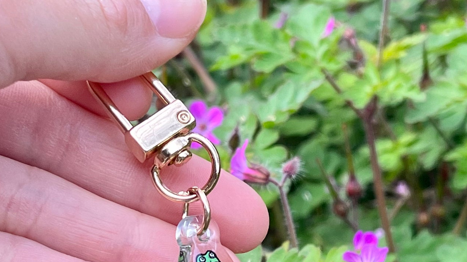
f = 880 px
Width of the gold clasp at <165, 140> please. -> 1.6 centimetres
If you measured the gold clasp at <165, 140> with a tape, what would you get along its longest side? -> 4.3 centimetres
